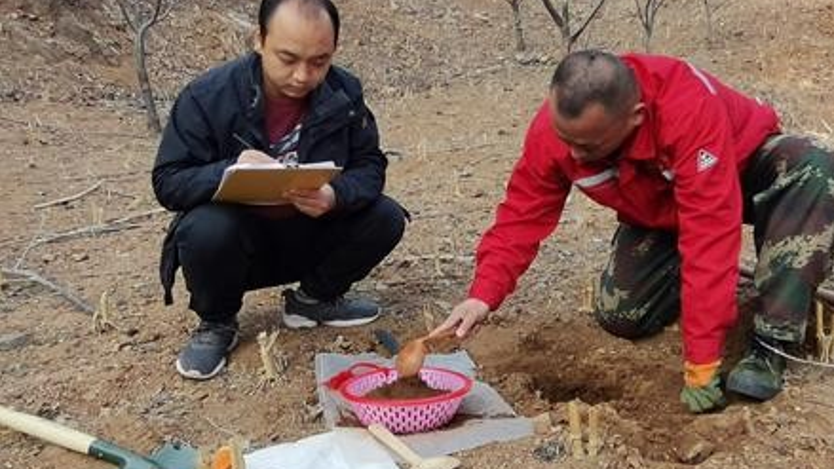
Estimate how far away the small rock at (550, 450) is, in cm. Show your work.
Endpoints: (533, 452), (568, 452)
Physical span ~ 8.3 cm
Span in the image = 568 - 533 = 35 px
Focal length ~ 910 px
Distance = focal length * physical span / span in the image = 910 * 8.3 / 35 = 215.8 cm
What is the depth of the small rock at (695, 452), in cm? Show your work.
Endpoints: (679, 460), (713, 444)
Physical span ~ 9.1 cm
Span in the image = sqrt((713 - 679)**2 + (460 - 444)**2) = 38 px
Distance = focal length * physical span / span in the image = 910 * 9.1 / 38 = 217.9 cm
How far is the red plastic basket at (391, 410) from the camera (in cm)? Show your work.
Endpoints: (327, 382), (472, 389)
Physical span ~ 37.2 cm
Span in the image = sqrt((472 - 327)**2 + (389 - 382)**2) = 145 px
Distance = focal length * physical span / span in the image = 910 * 37.2 / 145 = 233.5 cm
